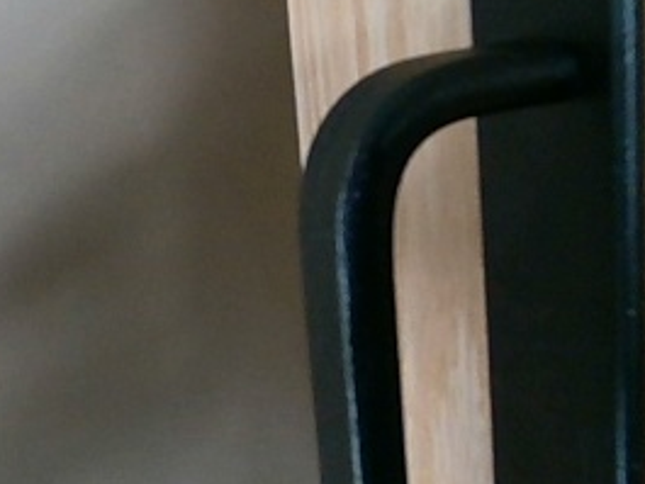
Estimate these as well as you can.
Input: Find a black bar handle. Give the pixel, then the depth in inches. Answer NOT_FOUND if you can't see it.
Output: (363, 380), 4 in
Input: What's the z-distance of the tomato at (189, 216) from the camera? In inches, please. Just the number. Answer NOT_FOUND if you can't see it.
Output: NOT_FOUND
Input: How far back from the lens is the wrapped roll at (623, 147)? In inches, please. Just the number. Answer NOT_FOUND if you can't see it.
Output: NOT_FOUND
